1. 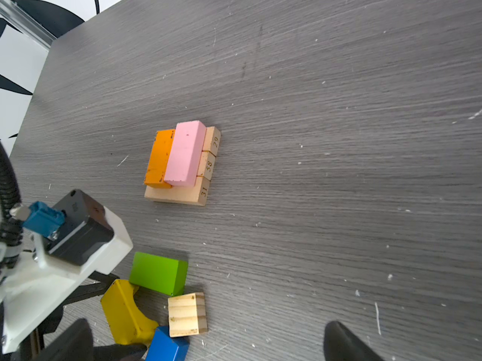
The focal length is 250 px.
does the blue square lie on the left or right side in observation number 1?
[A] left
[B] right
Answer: [A] left
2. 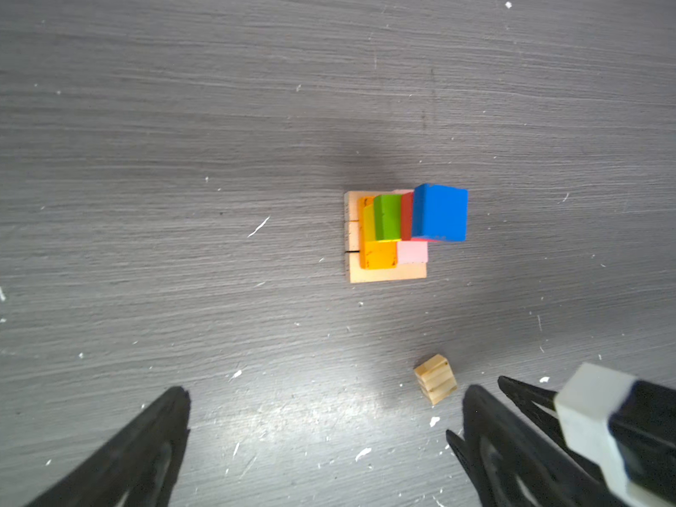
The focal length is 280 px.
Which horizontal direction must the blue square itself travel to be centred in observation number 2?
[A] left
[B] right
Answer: [A] left
